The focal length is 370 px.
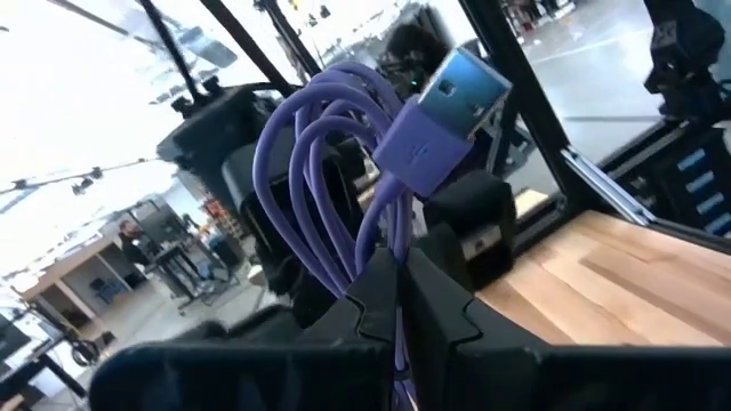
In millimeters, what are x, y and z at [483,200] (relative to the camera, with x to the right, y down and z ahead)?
(56, -4, 179)

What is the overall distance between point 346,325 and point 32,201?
5.747 meters

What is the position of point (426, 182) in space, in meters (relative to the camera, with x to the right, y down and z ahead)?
(0.014, -0.006, 0.091)

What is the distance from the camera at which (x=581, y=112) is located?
2881mm

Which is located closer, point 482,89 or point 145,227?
point 482,89

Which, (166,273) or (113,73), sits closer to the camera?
(113,73)

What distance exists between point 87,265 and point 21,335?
1.508 meters

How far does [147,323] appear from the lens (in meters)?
4.918

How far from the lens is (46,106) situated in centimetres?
378.1

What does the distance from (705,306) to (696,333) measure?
35 millimetres

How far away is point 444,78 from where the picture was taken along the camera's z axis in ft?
0.272

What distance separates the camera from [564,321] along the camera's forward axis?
442 mm

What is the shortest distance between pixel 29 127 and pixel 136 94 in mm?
1090

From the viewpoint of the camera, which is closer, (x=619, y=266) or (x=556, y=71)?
(x=619, y=266)

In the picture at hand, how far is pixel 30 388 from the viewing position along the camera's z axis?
310.9 cm

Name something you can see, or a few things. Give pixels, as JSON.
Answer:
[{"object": "purple cable", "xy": [398, 244]}]

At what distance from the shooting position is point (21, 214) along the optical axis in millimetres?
4199

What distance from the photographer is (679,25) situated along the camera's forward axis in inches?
21.52
